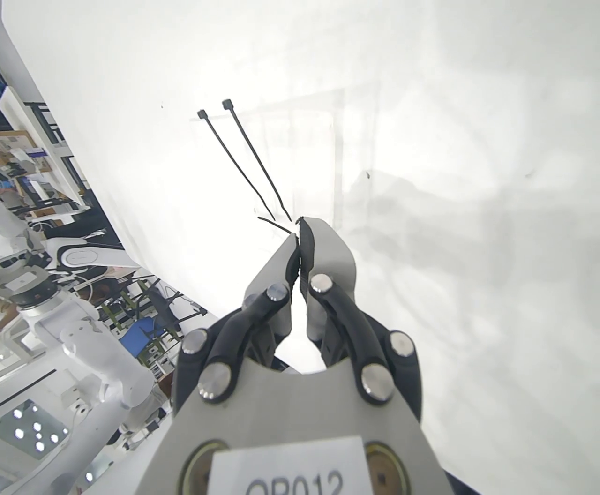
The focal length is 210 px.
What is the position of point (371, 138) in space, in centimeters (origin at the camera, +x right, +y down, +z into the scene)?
(3.2, -5.3, 11.7)

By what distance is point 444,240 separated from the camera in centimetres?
11.7

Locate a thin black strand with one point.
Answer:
(275, 224)

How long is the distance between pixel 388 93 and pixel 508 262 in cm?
10.3

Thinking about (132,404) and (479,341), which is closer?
(479,341)

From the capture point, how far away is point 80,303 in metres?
0.56

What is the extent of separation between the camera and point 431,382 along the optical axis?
0.545 ft

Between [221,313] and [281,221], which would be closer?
[281,221]

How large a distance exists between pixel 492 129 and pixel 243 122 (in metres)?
0.16

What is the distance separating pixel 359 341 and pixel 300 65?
146mm

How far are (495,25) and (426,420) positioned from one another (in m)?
0.27

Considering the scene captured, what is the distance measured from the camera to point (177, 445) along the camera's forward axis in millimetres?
48

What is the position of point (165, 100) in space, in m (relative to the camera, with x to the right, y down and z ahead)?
(-0.153, -0.134, 0.214)

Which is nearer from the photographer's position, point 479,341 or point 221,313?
point 479,341

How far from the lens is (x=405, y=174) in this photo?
115mm

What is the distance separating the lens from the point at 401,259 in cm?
13.8

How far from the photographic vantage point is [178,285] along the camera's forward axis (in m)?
0.53

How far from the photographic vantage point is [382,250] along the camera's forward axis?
14.3cm
